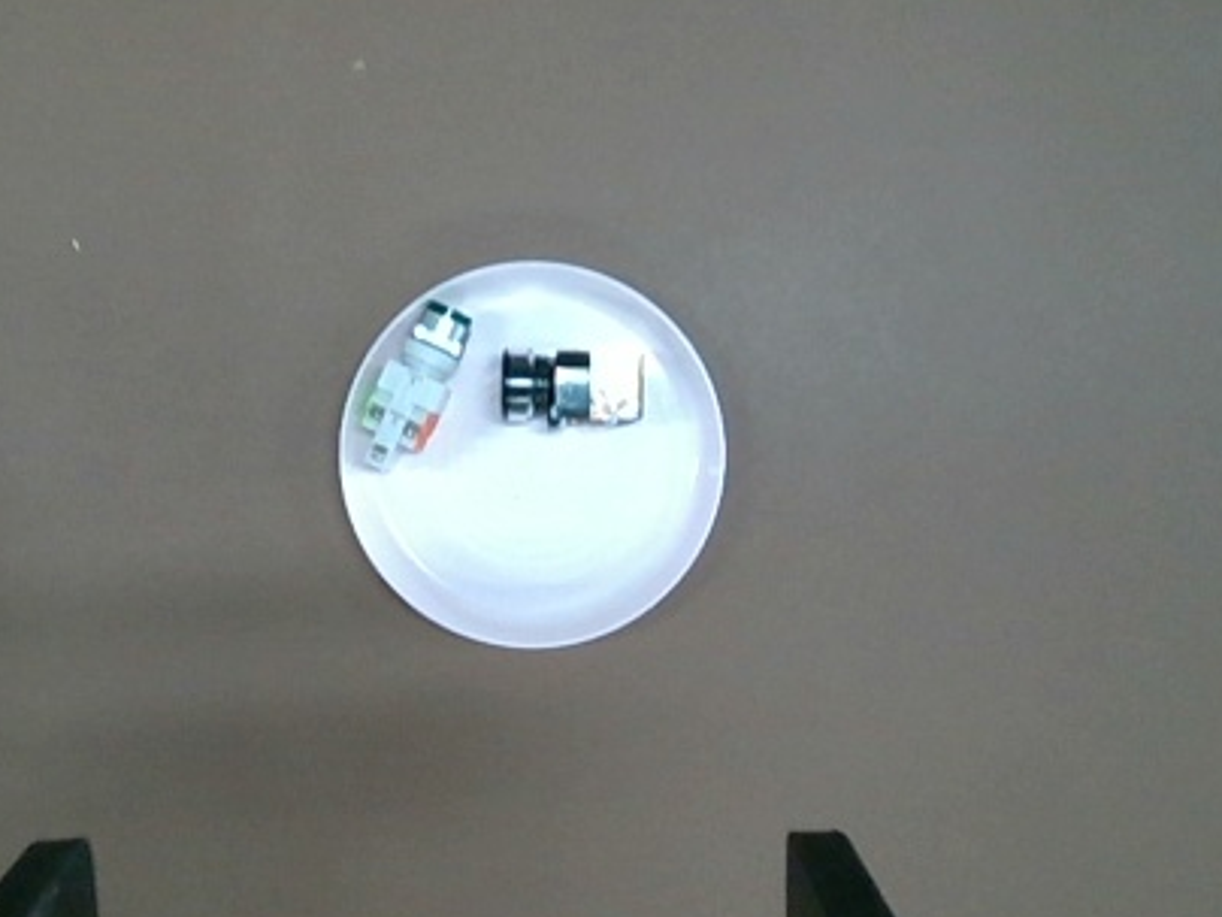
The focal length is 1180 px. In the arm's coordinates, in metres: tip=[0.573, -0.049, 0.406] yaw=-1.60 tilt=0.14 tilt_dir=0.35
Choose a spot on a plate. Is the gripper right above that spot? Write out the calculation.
Plate: at (533, 534)
Spot straight below the gripper: (531, 562)
Offset right in the picture: about 0.001 m
Offset up in the picture: about 0.014 m
Picture right, in the arm's axes = (cos(yaw), sin(yaw)) = (cos(-1.60), sin(-1.60)) = (-0.029, -1.000)
Picture up, in the arm's axes = (-sin(yaw), cos(yaw)) = (1.000, -0.029)
Move = offset right * picture right + offset up * picture up = 0.001 * (-0.029, -1.000) + 0.014 * (1.000, -0.029) = (0.014, -0.001) m
New position = tip + move = (0.573, -0.049) + (0.014, -0.001) = (0.587, -0.050) m
Distance to move = sqrt(0.014^2 + (-0.001)^2) = 0.014 m
Lined up (within 0.02 m)? 0.014 < 0.02, so yes
